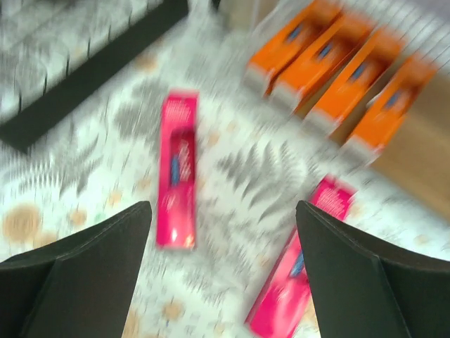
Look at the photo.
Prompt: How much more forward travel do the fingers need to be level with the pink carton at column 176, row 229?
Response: Approximately 4.4 cm.

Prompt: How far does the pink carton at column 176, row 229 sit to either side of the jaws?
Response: I'd say 4.5 cm left.

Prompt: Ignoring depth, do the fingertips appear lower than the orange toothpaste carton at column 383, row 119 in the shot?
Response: Yes.

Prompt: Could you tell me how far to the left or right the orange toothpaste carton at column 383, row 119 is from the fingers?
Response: Something like 17.3 cm right.

